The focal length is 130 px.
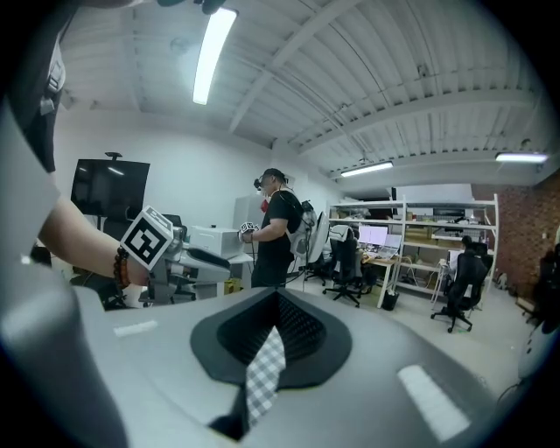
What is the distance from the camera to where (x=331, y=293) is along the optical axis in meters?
1.786

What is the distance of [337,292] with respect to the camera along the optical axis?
1.794 metres

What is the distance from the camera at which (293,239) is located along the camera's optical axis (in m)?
0.965

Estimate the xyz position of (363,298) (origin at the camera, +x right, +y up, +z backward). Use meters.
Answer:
(1.218, -1.114, -1.567)

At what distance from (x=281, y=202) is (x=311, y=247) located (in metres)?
0.398

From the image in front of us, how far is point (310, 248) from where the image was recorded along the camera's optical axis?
0.961m

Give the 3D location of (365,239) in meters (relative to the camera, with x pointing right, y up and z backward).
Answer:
(1.603, -0.316, -2.208)

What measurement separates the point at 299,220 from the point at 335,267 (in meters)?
1.148

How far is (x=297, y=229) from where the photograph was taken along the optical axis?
0.960 metres

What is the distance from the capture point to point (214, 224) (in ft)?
7.245

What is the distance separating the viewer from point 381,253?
1.687 m

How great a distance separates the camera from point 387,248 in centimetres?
171.5

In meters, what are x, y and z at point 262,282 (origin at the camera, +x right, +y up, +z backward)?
(-0.128, -0.447, -0.929)

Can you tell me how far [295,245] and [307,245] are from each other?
9.0 cm

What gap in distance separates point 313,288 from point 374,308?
0.947m

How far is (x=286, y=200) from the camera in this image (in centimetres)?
89.7
